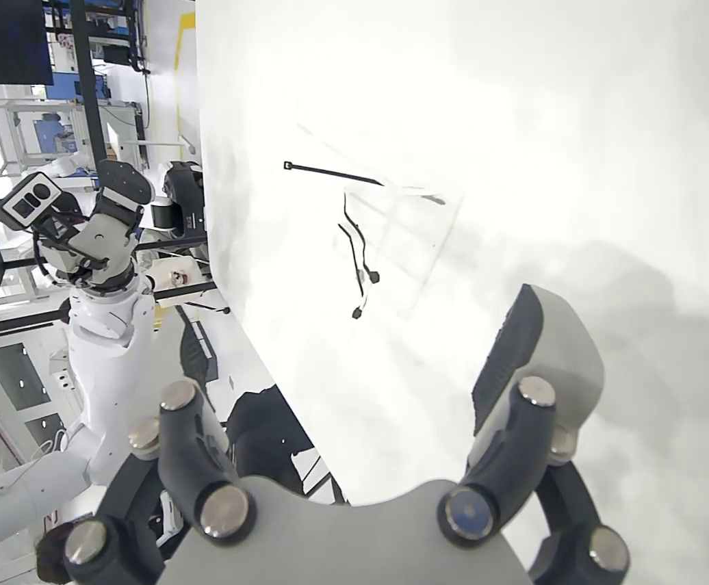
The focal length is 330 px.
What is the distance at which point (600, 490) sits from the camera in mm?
132

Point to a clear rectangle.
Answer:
(435, 239)

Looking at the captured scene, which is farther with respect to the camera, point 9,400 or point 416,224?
point 9,400

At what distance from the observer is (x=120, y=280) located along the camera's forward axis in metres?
0.417

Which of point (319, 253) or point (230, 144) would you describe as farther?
point (230, 144)

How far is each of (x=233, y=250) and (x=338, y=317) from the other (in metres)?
0.259

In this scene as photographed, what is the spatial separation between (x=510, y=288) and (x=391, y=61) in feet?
0.442

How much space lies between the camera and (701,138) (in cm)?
8.3

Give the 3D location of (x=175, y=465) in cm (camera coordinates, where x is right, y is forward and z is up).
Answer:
(-3.6, 6.7, -3.5)

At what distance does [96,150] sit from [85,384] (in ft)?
1.746

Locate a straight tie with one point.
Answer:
[331,172]

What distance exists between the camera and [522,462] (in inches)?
2.59

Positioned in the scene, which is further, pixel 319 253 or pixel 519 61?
pixel 319 253

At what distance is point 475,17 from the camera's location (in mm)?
127

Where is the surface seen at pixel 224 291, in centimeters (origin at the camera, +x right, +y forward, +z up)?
(-22.0, 55.5, -0.4)

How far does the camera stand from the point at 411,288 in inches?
7.86

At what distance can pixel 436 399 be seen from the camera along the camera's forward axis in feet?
0.665

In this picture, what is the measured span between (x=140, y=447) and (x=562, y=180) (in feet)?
0.506

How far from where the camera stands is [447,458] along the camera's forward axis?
0.207 m
